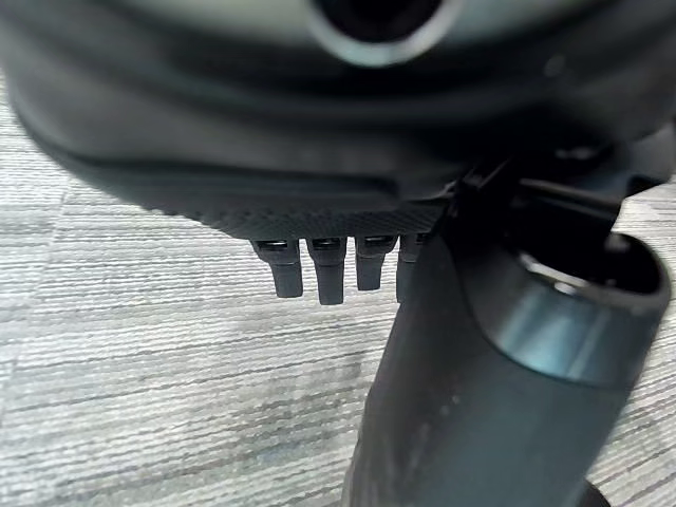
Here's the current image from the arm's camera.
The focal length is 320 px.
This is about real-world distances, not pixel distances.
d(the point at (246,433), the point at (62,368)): 129 mm
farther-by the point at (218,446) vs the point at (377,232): 109 mm
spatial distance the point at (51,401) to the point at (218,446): 107 mm
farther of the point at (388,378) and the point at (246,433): the point at (246,433)
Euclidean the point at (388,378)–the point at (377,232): 42 mm
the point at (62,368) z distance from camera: 211 mm
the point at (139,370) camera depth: 222 mm
